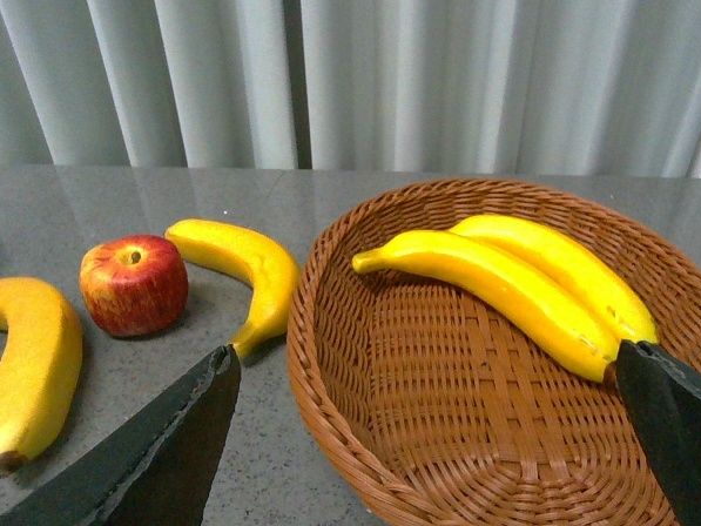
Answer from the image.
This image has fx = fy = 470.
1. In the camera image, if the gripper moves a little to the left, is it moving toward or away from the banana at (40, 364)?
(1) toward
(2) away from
(1)
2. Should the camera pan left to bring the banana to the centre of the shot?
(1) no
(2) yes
(2)
